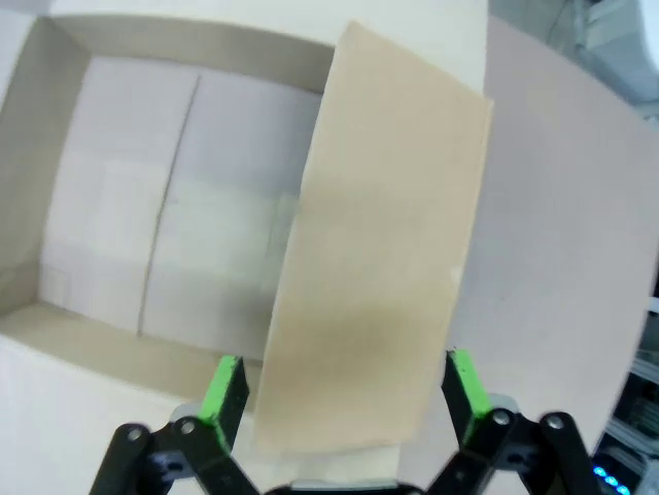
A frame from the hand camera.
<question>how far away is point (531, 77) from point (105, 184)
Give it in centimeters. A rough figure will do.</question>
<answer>about 45 centimeters</answer>
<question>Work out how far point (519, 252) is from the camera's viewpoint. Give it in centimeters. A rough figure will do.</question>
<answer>about 36 centimeters</answer>
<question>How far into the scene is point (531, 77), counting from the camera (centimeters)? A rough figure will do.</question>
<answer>about 34 centimeters</answer>
